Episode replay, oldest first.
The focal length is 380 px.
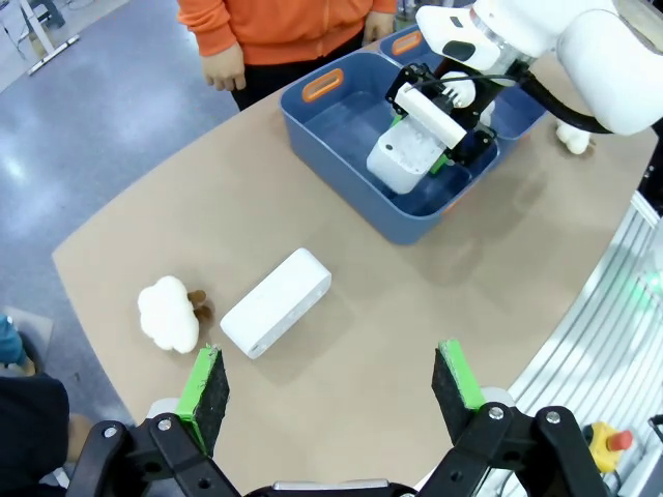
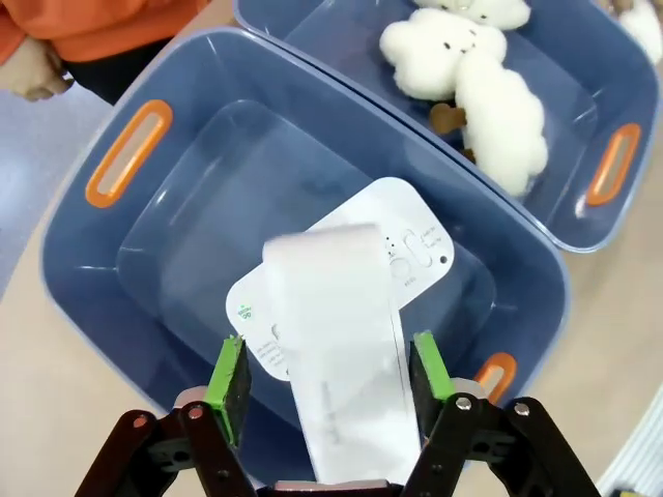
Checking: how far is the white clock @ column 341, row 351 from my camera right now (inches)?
It's roughly 6.8 in from the lens.
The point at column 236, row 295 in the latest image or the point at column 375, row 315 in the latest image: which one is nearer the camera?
The point at column 375, row 315 in the latest image is in front.
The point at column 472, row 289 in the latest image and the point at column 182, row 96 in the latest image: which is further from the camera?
the point at column 472, row 289 in the latest image
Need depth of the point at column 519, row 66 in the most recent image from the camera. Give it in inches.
Around 10.8 in.
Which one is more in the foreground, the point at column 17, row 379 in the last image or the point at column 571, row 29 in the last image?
the point at column 571, row 29 in the last image
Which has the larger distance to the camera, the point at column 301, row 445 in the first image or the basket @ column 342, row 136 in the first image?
The basket @ column 342, row 136 in the first image lies farther out.
